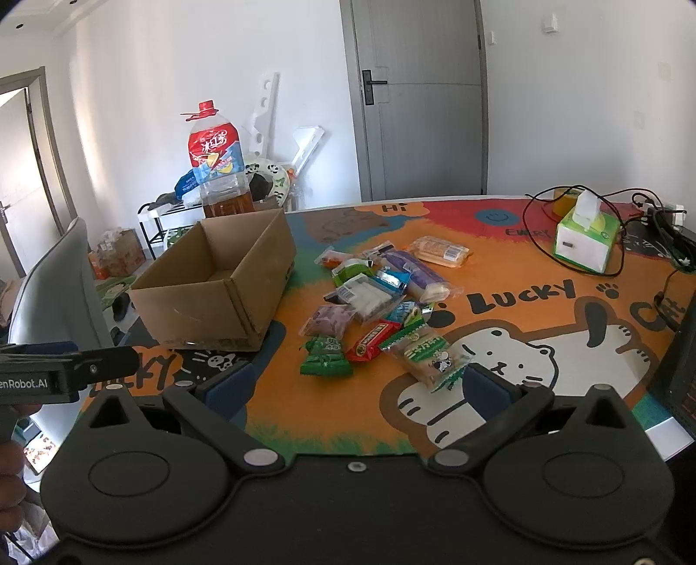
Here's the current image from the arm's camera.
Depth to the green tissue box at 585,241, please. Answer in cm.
41.5 cm
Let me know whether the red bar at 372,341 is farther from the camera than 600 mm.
nope
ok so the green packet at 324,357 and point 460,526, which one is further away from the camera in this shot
the green packet at 324,357
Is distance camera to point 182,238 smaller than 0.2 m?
nope
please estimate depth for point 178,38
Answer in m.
1.461 m
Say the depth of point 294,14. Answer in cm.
146.0 cm
